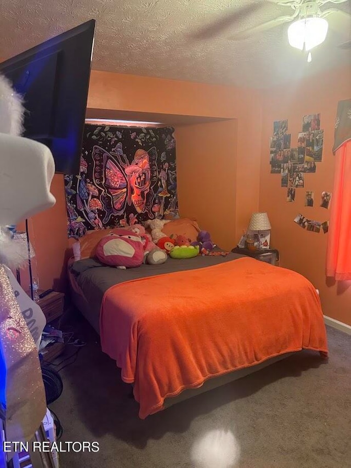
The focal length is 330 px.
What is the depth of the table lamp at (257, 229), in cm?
353.5
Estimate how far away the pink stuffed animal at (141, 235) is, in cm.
347.5
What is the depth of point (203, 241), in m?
3.62
